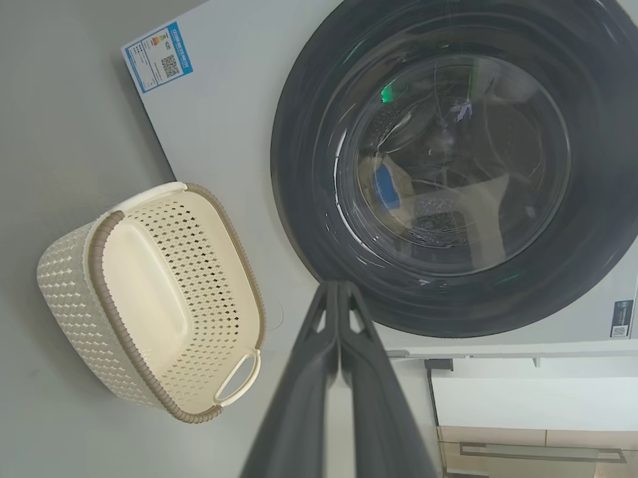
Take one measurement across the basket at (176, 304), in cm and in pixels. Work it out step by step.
Physical size ≈ 23.9 cm
Edge pixels: (83, 358), (247, 264)
Size in pixels = √((247 - 83)² + (358 - 264)²) = 189 px
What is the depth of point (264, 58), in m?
0.397
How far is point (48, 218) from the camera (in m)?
0.384
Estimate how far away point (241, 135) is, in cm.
45.3
